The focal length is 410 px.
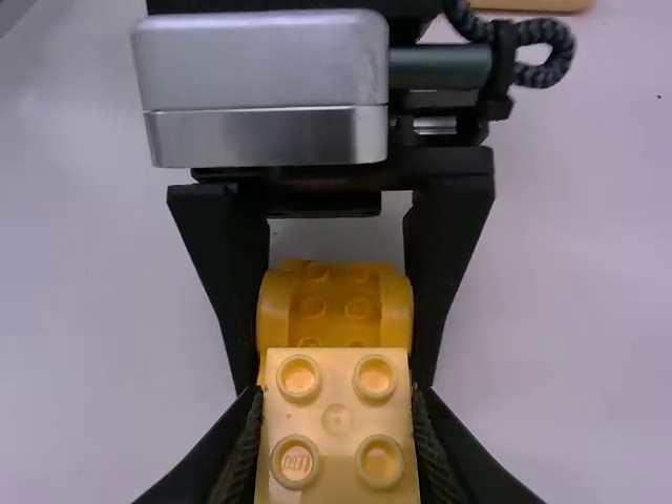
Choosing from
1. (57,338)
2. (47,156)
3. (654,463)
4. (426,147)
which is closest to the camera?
(426,147)

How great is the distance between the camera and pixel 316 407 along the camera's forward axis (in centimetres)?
8.9

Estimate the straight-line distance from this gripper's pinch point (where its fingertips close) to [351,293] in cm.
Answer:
5.5

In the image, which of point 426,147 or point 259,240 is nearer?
point 426,147

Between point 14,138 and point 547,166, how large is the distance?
12.73 inches

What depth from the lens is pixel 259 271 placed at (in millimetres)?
155

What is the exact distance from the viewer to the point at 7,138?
0.250 metres

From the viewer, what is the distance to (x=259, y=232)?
157mm

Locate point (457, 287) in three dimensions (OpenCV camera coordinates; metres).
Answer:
(0.038, 0.010, 0.132)

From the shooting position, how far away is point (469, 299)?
18.9 cm

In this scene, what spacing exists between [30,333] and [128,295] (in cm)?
4.1

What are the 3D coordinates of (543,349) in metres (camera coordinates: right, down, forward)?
(0.088, 0.039, 0.175)

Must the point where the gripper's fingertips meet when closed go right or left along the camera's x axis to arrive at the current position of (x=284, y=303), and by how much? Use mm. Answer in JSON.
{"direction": "left", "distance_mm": 19}

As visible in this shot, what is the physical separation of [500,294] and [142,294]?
0.541 ft

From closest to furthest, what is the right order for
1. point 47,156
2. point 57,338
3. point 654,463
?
1. point 654,463
2. point 57,338
3. point 47,156

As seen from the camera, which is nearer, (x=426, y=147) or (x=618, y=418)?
(x=426, y=147)

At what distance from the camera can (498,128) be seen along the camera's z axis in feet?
0.864

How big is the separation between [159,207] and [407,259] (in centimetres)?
13.7

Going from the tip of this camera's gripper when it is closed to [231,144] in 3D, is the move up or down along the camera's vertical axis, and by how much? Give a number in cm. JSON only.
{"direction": "up", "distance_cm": 5.7}

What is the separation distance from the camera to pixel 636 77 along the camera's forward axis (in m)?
0.302

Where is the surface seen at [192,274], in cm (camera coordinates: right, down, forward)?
(-6.8, 0.8, 19.4)

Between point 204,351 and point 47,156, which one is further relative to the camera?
point 47,156

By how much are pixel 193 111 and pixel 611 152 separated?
266 mm

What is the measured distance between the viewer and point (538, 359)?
6.80 inches

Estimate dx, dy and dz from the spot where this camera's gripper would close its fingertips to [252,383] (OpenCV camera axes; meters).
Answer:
(-0.030, 0.009, 0.048)

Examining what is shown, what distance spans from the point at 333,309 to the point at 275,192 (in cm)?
4.6

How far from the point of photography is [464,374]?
0.168 metres
